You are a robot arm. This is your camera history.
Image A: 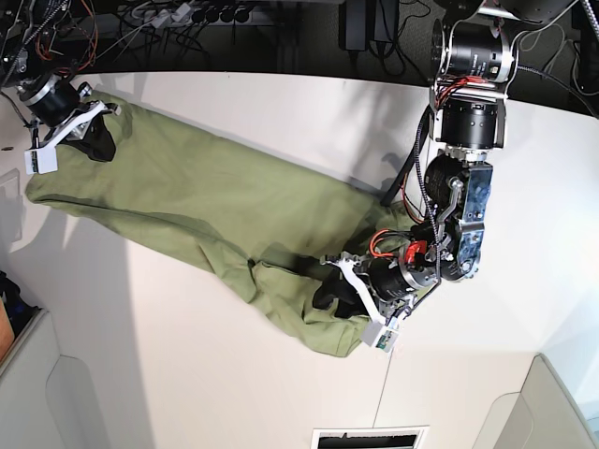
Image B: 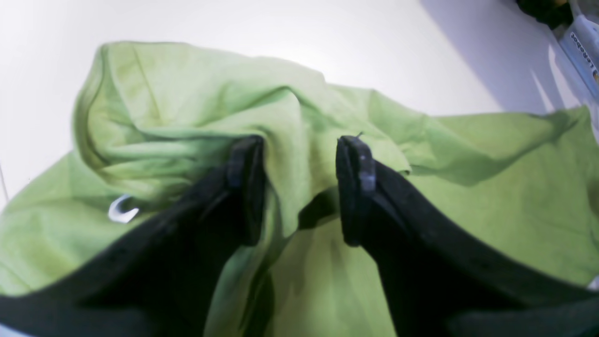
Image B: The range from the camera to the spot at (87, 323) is 43 millimeters.
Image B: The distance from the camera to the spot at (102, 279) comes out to 52 millimeters.
